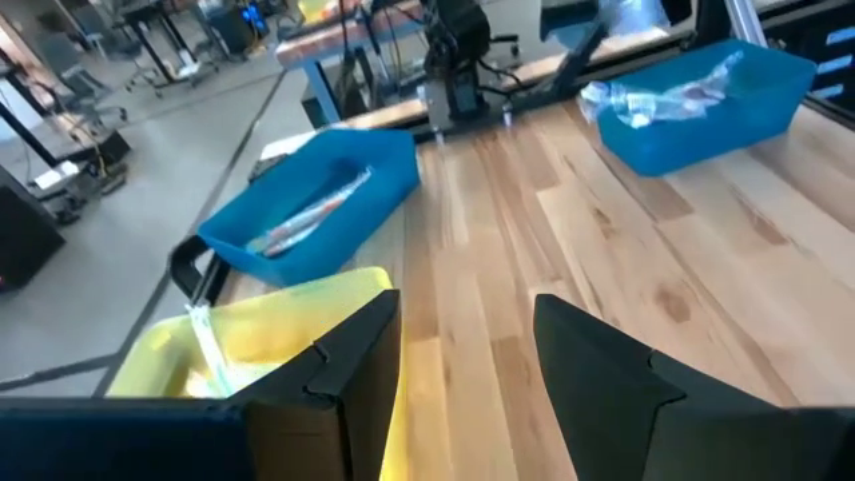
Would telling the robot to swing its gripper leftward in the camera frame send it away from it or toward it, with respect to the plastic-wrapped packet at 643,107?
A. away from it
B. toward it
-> A
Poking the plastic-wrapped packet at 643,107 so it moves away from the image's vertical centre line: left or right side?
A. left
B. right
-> A
